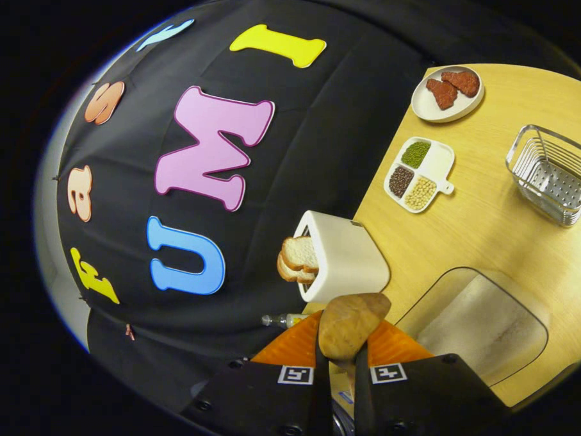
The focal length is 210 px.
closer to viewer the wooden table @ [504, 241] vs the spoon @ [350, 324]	the spoon
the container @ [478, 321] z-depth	0.151 meters
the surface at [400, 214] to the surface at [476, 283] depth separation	0.205 meters
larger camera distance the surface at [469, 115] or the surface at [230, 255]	the surface at [230, 255]
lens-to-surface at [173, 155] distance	0.506 meters
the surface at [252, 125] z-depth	0.516 meters
